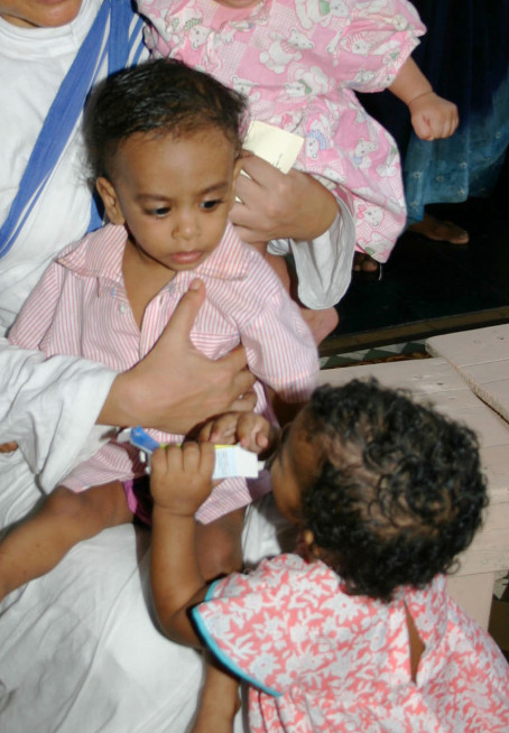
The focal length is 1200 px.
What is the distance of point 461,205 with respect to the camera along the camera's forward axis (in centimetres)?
553

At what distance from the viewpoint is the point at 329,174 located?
88.7 inches

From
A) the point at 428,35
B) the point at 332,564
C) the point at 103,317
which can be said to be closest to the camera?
the point at 332,564

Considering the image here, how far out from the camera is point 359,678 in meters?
1.75

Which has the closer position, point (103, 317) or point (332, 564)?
point (332, 564)

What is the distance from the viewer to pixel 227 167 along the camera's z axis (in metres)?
1.85

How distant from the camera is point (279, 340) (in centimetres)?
195

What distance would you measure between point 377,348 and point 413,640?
7.87ft

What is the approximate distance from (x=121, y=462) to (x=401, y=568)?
58cm

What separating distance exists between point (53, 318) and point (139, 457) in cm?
28

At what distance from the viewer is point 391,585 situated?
1.65m

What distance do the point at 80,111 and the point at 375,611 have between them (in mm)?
931

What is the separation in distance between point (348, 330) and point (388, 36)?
2.13m

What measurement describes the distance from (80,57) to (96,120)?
0.51 ft

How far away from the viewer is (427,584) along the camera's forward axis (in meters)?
1.71

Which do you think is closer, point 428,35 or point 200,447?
point 200,447

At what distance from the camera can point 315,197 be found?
2138mm

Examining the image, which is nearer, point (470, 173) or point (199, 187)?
point (199, 187)

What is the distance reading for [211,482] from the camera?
1797mm

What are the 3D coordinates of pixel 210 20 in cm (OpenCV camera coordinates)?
(-8, -63, 214)

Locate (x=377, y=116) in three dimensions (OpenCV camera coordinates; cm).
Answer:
(51, -104, 495)

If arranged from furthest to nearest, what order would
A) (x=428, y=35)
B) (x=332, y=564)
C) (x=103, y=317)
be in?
(x=428, y=35) > (x=103, y=317) > (x=332, y=564)

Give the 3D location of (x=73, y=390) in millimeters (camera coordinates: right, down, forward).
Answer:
(-275, 37, 1813)
